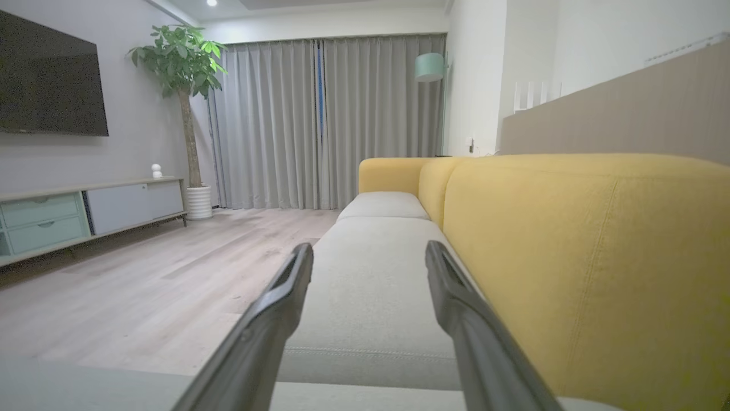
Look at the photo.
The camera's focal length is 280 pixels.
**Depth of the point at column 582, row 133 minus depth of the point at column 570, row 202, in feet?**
~1.3 feet

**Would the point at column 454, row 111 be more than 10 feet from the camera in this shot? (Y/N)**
N

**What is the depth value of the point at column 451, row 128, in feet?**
~8.9 feet

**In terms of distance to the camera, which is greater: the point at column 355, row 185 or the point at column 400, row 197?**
the point at column 355, row 185

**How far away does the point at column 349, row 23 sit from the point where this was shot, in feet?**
~10.1 feet

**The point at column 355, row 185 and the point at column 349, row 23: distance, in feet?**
~5.9 feet

